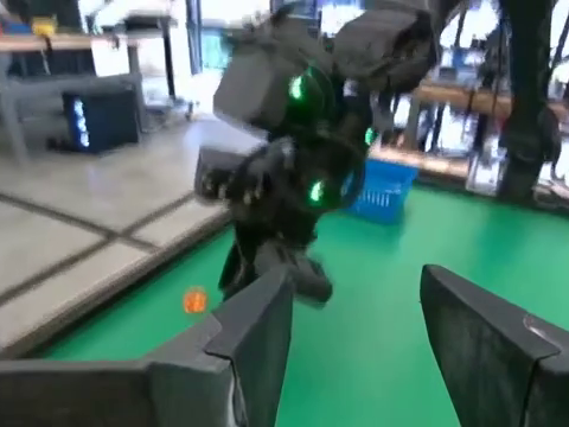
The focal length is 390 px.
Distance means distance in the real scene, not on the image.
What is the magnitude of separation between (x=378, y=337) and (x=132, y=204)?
224.7 centimetres

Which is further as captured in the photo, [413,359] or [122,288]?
[122,288]

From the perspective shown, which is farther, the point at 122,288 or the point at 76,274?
the point at 76,274

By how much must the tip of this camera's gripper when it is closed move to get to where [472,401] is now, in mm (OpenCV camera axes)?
(17, 18, -34)

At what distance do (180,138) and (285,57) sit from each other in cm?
341.5

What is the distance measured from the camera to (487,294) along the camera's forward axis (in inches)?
3.14

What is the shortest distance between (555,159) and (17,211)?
8.470ft

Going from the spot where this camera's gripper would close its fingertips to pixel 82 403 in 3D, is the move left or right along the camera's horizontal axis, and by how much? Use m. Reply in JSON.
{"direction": "left", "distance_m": 0.040}

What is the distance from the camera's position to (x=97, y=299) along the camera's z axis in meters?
0.372

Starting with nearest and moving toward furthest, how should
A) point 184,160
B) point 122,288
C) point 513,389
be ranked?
point 513,389 < point 122,288 < point 184,160

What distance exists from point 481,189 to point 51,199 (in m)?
2.467

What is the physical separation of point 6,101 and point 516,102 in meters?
3.219

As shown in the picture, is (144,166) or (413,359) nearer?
(413,359)

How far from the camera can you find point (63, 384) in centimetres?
3.8

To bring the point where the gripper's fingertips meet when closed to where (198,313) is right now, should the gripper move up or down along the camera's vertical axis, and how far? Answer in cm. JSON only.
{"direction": "down", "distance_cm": 7.6}

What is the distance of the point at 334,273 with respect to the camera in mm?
432

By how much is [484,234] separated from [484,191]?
14.9cm

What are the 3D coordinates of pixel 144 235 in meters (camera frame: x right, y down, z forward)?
(-0.711, 0.113, 2.033)

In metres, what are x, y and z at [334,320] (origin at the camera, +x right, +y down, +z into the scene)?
(0.049, 0.102, 0.363)

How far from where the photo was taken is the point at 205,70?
4.080 m

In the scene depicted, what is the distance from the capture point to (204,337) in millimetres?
67

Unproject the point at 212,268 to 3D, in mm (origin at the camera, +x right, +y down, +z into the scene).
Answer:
(-80, 62, 443)

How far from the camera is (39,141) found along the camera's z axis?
10.906ft

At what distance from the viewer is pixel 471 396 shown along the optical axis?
74mm

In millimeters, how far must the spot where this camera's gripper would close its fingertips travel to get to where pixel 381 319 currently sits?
279

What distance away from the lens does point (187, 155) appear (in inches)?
121.74

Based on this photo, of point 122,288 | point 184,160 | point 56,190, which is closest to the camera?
point 122,288
